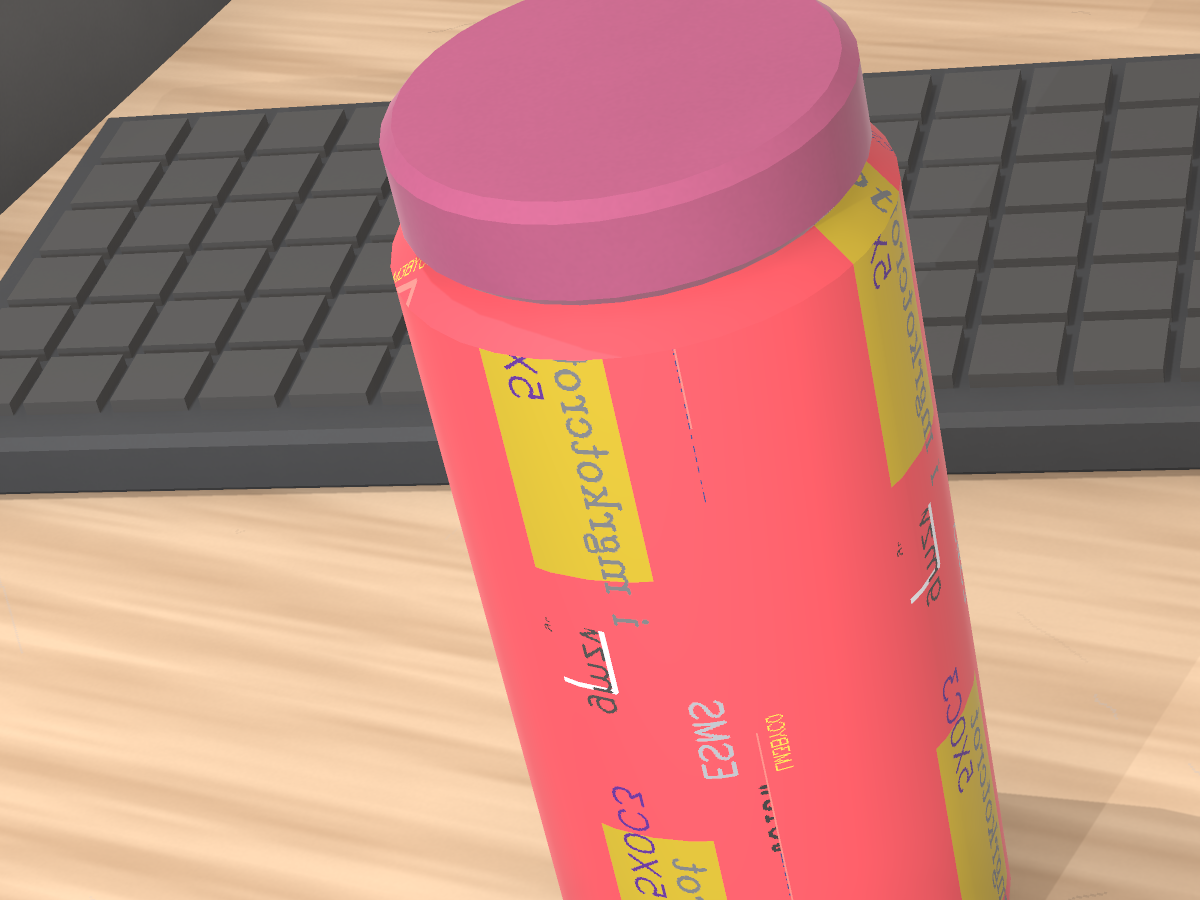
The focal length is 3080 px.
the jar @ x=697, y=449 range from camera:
15.1 inches.
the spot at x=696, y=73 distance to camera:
15.3 inches.
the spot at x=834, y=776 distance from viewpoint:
16.5 inches.
